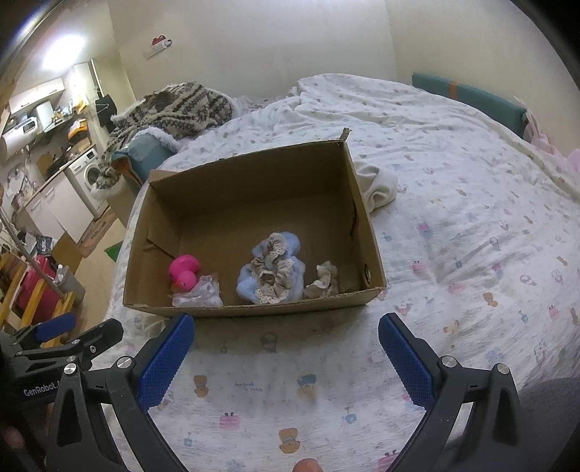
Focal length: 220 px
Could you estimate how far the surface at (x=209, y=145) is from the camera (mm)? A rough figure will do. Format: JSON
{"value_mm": 722}
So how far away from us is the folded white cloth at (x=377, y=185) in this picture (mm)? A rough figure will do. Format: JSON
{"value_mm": 319}
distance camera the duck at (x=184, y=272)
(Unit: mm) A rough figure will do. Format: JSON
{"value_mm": 284}
